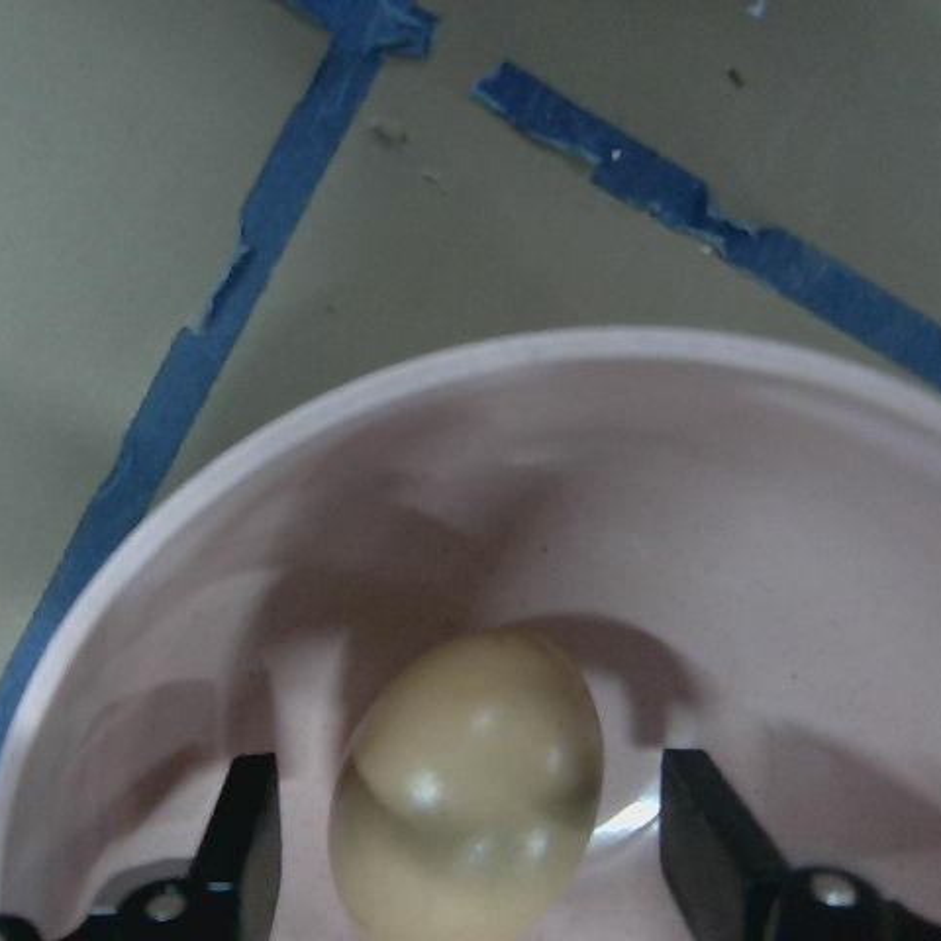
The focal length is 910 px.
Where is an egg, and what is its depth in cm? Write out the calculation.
Pixel: (465, 794)
Edge pixels: (338, 786), (598, 786)
Apparent span = 598 − 338 = 260 px
Physical span ≈ 4.3 cm
Depth = focal length × physical span / apparent span = 910 × 4.3 / 260 = 15.1 cm
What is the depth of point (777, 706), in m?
0.162
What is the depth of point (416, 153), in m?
0.160
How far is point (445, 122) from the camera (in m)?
0.159
